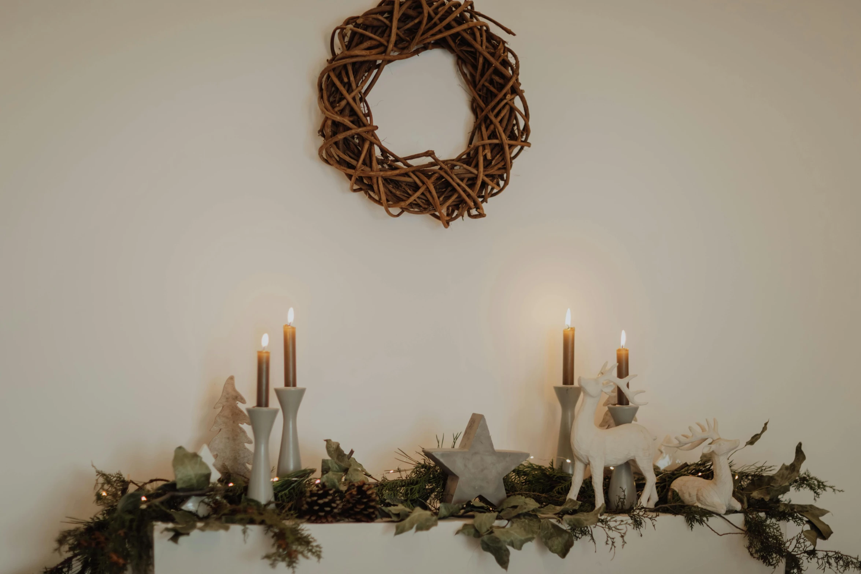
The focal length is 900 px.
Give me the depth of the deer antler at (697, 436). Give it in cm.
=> 157 cm, roughly.
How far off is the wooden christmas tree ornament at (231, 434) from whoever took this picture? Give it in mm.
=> Looks like 1572 mm.
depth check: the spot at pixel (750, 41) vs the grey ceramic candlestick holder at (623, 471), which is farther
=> The spot at pixel (750, 41) is further.
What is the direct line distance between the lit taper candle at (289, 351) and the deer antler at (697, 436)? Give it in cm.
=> They're about 73 cm apart.
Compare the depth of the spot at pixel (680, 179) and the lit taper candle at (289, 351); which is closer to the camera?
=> The lit taper candle at (289, 351), it seems.
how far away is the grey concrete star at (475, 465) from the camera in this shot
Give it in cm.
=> About 156 cm.
